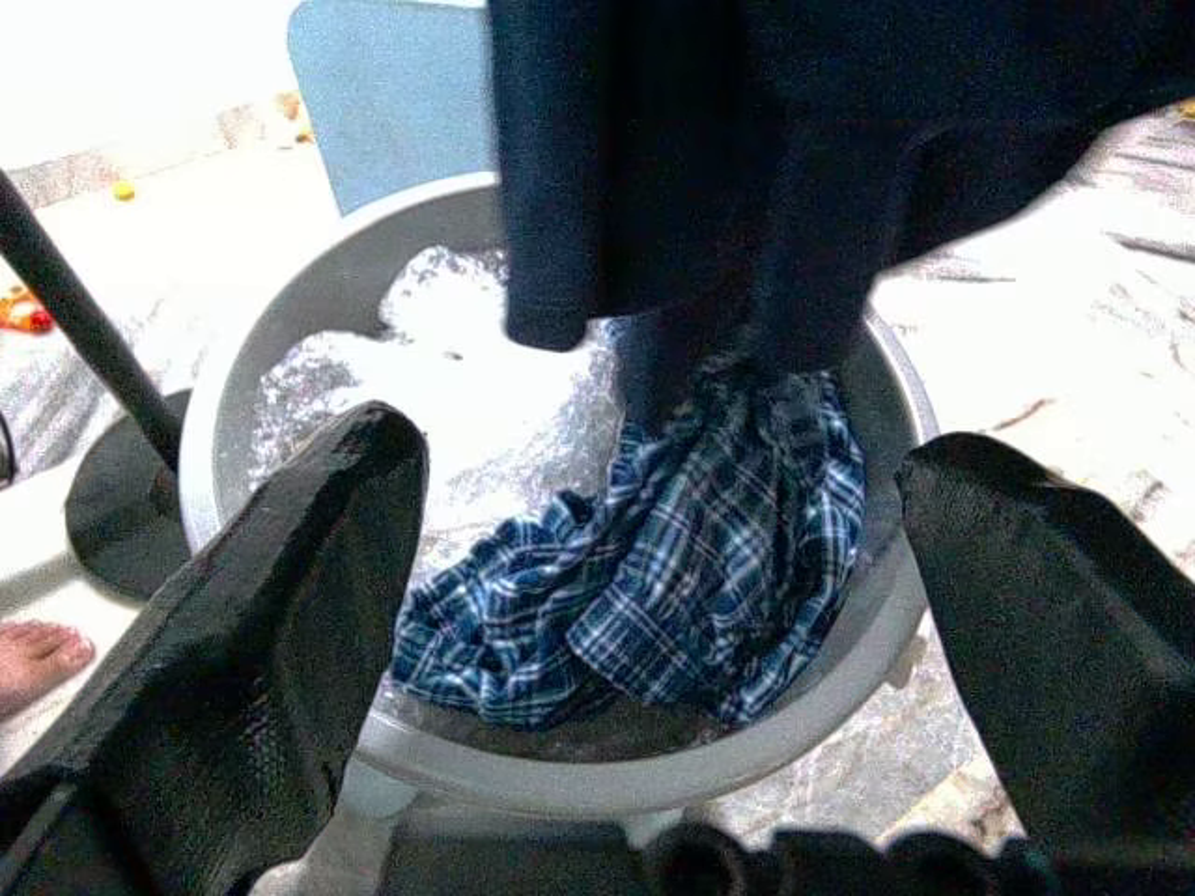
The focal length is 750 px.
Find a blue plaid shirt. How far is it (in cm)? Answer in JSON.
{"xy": [691, 542], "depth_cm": 32.6}
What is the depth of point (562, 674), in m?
0.322
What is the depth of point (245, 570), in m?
0.064
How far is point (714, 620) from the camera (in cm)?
33.1
